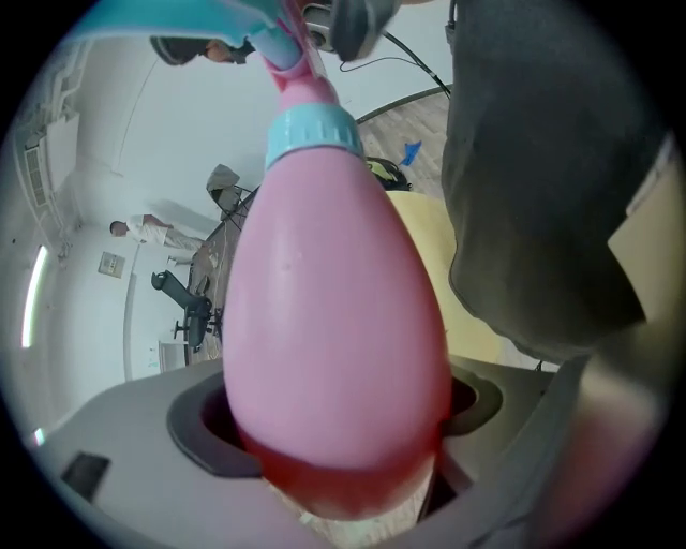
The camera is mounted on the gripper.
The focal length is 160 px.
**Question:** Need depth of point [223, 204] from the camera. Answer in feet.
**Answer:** 6.2 feet

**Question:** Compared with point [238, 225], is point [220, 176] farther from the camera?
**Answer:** no

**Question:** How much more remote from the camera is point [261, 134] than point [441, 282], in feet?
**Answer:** 4.5 feet

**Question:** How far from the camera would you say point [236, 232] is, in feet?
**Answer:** 9.0 feet

